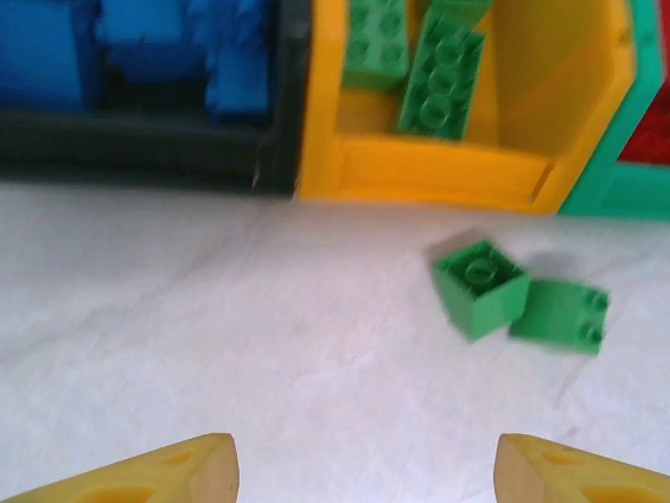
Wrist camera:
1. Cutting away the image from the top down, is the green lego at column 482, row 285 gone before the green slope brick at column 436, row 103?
no
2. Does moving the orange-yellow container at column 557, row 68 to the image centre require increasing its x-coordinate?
no
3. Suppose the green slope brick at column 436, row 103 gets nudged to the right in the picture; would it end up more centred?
no
